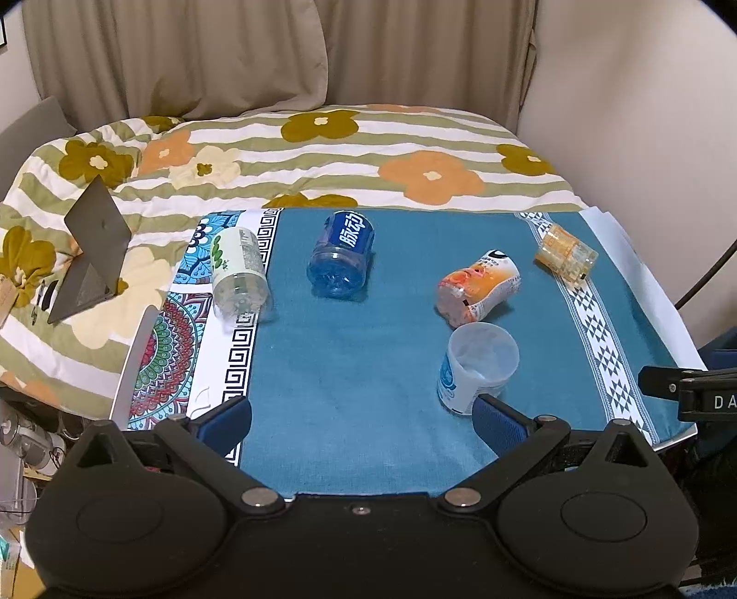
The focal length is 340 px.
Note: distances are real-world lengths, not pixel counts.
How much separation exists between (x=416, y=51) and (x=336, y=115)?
472 mm

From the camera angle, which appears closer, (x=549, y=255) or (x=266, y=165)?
(x=549, y=255)

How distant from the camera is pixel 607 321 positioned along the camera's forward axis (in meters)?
0.377

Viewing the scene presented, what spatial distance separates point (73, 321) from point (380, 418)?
27.84 inches

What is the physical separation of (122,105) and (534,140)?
1.760 meters

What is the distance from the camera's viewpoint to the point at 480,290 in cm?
33.1

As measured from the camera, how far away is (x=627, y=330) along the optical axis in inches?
14.49

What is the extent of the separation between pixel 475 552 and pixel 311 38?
4.423 feet

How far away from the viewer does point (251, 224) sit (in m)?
0.465

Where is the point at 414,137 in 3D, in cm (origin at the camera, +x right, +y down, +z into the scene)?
(16.9, -58.1, 97.2)

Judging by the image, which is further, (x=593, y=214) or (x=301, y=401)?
(x=593, y=214)

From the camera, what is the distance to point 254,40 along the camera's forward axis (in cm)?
91.8

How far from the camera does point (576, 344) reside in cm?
35.8

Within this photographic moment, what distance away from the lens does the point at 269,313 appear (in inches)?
14.78

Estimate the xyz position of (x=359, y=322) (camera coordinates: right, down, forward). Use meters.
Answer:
(-0.002, 0.002, 0.370)

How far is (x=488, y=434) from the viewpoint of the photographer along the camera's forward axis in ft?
0.413

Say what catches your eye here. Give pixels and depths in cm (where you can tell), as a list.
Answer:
- bed (323, 152): 91.8 cm
- desk (415, 461): 28.4 cm
- grey laptop (92, 249): 55.5 cm
- plain pale wall (645, 115)
